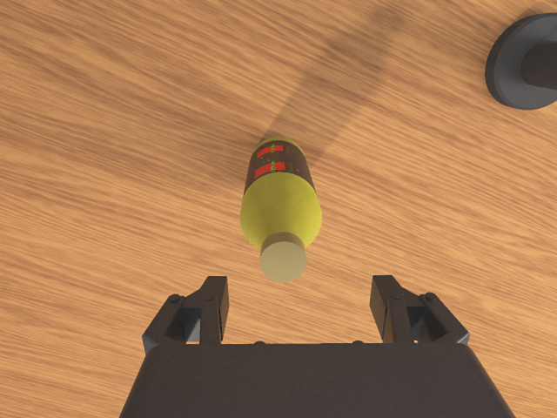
### Sideways, where's the bottle near <280, 208> compared to the fingertips? Answer in inches. Tell me briefly.
0.4 in left.

### how much do we translate the arm in the plane perpendicular to the gripper's axis to target pixel <178, 64>
Answer in inches. Tell me briefly.
Translate 4.4 in left and 3.8 in up.

### Does the end effector have to travel left to line up with pixel <323, 331>? Answer yes or no.
no

### What lateral offset separates pixel <110, 89> from the gripper's fingertips? Answer in inches. Tell me briefly.
7.3 in left, roughly.

### How far is the bottle near <280, 208> beyond where the jaws currently end, along the gripper axis? Answer in inches. Tell me briefly.
Approximately 3.3 in.

### Does the hand have to go higher or lower in its camera image to point at pixel <323, 331>? Tell me briefly.
In the picture, down.

